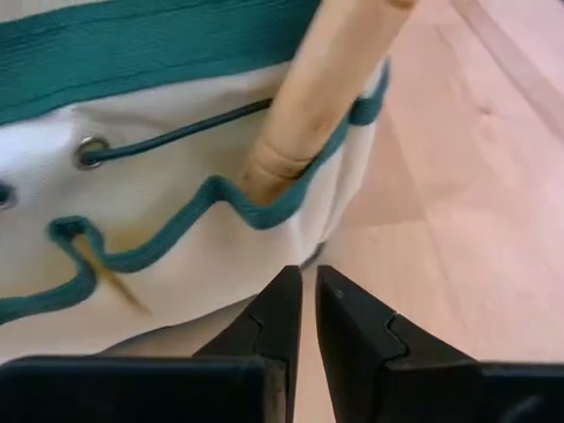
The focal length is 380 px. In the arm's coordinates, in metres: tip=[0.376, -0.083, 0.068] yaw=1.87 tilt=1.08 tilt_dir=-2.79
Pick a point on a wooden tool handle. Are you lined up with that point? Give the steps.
Wooden tool handle: pixel (326, 95)
Going straight down, the gripper lands at: (309, 375)
Offset right in the picture ≈ 0.007 m
Offset up in the picture ≈ 0.016 m
Picture right, in the arm's axes = (cos(yaw), sin(yaw)) = (cos(1.87), sin(1.87)) = (-0.295, 0.956)
Picture up, in the arm's axes = (-sin(yaw), cos(yaw)) = (-0.956, -0.295)
Move = offset right × picture right + offset up × picture up = 0.007 × (-0.295, 0.956) + 0.016 × (-0.956, -0.295) = (-0.017, 0.002) m
Goal = tip + move = (0.376, -0.083) + (-0.017, 0.002) = (0.359, -0.081) m
Distance to move = √((-0.017)² + 0.002²) = 0.017 m
Lined up (within 0.02 m)? 0.017 < 0.02, so yes
